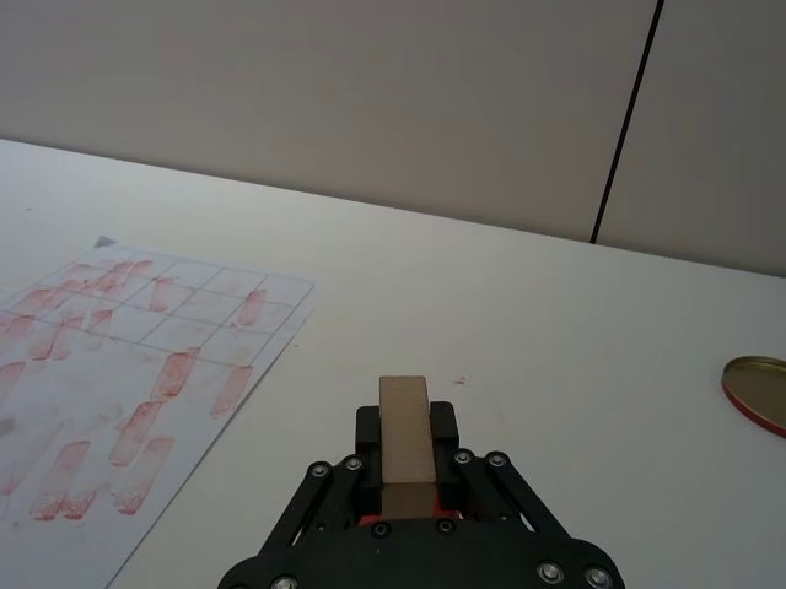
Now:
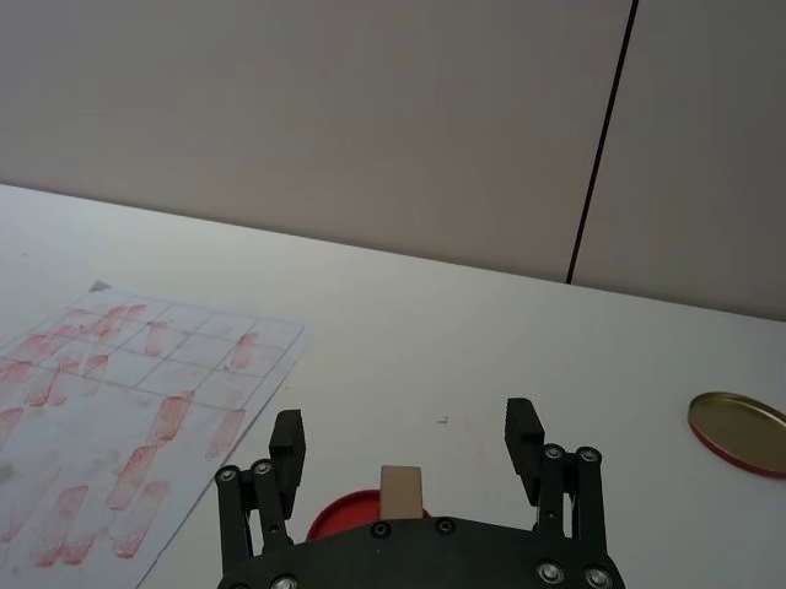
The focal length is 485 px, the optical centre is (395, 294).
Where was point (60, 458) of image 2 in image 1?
[62, 412]
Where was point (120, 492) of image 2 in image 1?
[123, 448]
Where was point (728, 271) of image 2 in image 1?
[767, 231]
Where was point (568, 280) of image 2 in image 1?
[592, 239]
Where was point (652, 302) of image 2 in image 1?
[683, 263]
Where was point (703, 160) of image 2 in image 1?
[746, 108]
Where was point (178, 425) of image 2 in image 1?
[183, 381]
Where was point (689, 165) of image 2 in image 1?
[731, 113]
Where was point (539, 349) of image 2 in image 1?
[562, 309]
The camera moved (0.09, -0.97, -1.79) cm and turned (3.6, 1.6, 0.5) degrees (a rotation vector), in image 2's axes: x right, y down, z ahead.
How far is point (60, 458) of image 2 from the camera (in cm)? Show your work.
Match in image 1: (62, 412)
Lens distortion: small
Without the rotation = (62, 412) rotated by (-3.6, -1.6, -0.5) degrees = (37, 451)
Disparity in x = 37 - 60 = -23 px
Pixels from centre = 37 - 395 = -358 px
Depth = (focal length · move right - pixels from centre · move ahead) / disparity = (485 · 0.09 - (-358) · (-1.79)) / (-23) = (43.65 - 640.82) / (-23) = -597.17 / (-23) = 26.0 cm
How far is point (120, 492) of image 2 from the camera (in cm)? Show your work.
Match in image 1: (123, 448)
Lens distortion: small
Without the rotation = (123, 448) rotated by (-3.6, -1.6, -0.5) degrees = (100, 488)
Disparity in x = 100 - 120 = -20 px
Pixels from centre = 100 - 395 = -295 px
Depth = (focal length · move right - pixels from centre · move ahead) / disparity = (485 · 0.09 - (-295) · (-1.79)) / (-20) = (43.65 - 528.05) / (-20) = -484.4 / (-20) = 24.2 cm
